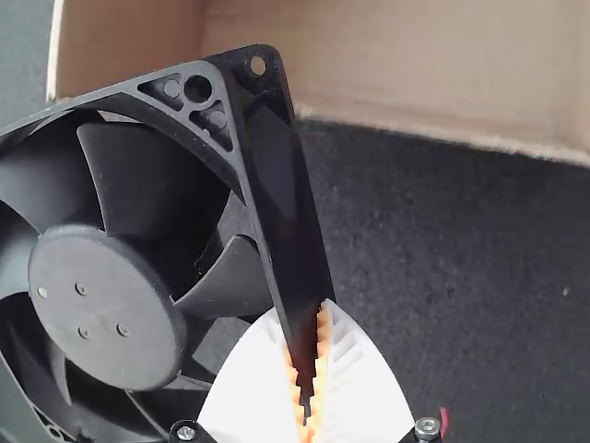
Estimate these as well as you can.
### Is the point at [339, 411] or is the point at [568, 413] the farther one from the camera?
the point at [568, 413]

### Kindly provide the distance between the point at [444, 103] and the point at [568, 413].
~6.1 inches

### What's the z-distance of the point at [444, 103] from the camera?
~7.4 inches

### In this picture, how far from the camera is the point at [129, 34]?
~7.0 inches

### Between the point at [339, 411] and the point at [567, 203], what's the distance?
~5.2 inches

### I'm trying to figure out if the point at [265, 153] or the point at [567, 203] is closer to the camera. Which?
the point at [265, 153]

### distance from the point at [129, 34] to the point at [41, 35]?
~5.7 inches

### Distance of the point at [41, 35] from the lens?
~10.4 inches

